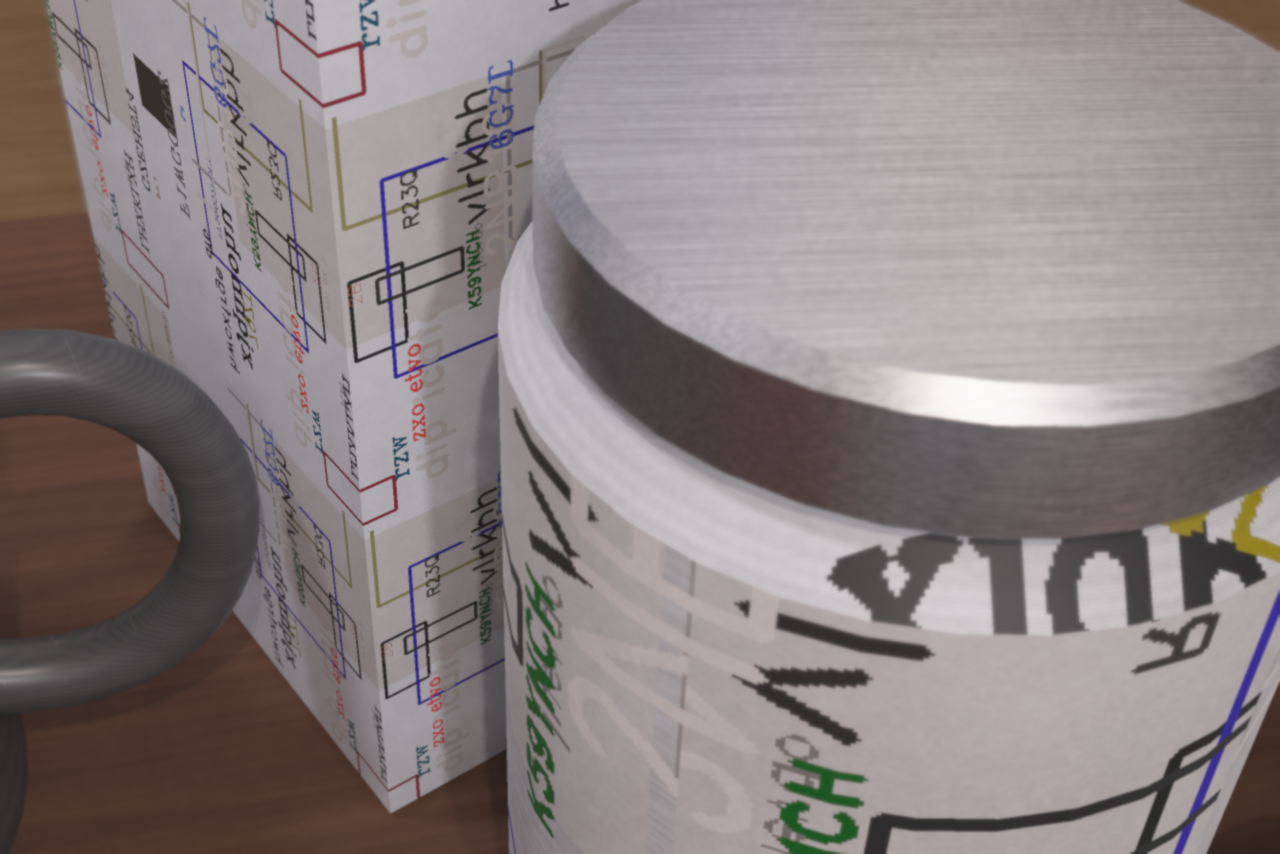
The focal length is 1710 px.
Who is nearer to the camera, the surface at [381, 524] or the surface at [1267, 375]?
the surface at [1267, 375]
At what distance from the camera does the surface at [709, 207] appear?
~13.5 cm
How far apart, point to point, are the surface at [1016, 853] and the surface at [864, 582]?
~3.4 cm
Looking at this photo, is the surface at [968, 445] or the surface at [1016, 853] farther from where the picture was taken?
the surface at [1016, 853]
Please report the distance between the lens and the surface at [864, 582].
~12.9 cm
